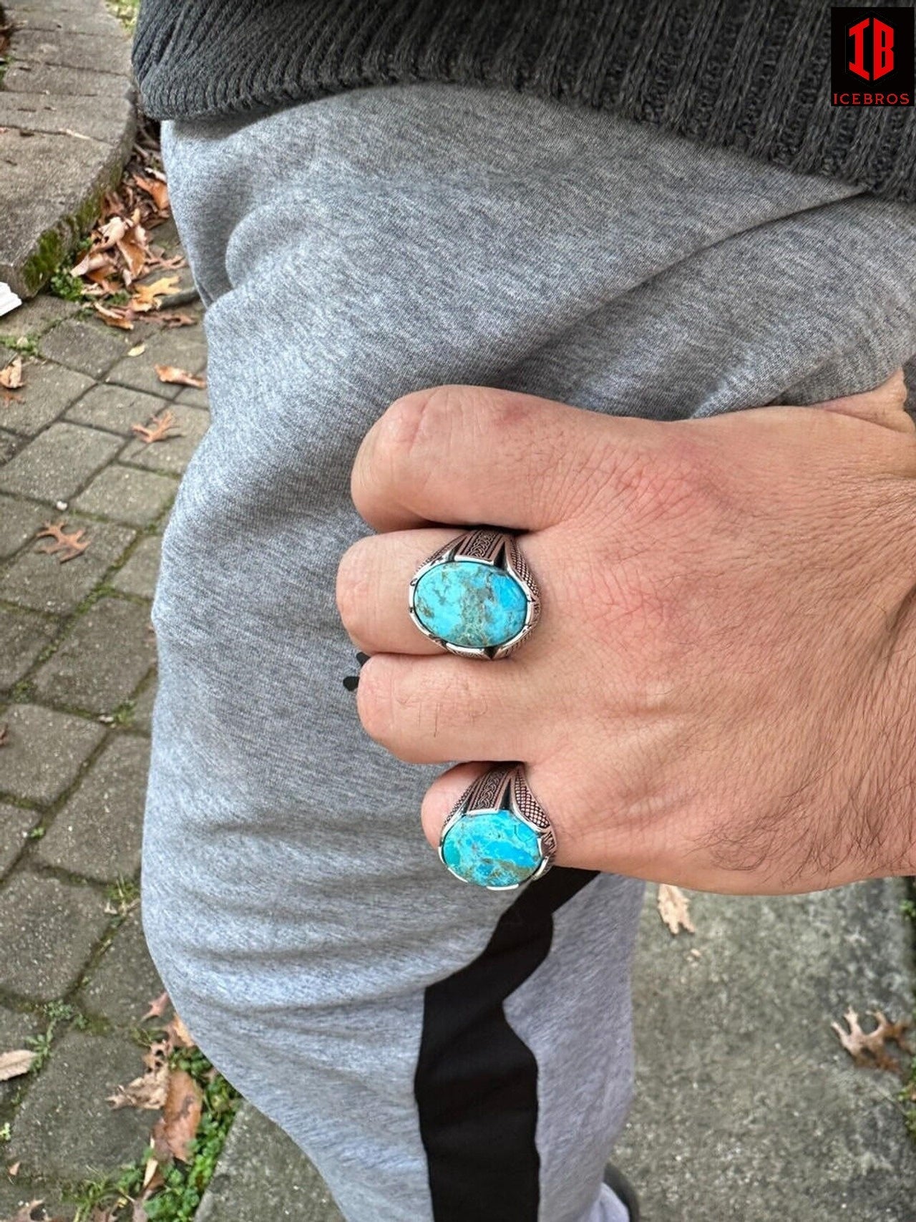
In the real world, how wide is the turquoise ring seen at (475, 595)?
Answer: 20 millimeters.
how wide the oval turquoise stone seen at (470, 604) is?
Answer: 13 millimeters.
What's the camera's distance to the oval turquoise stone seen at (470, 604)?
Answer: 254 millimeters.
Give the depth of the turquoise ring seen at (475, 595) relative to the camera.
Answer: 254 millimeters.
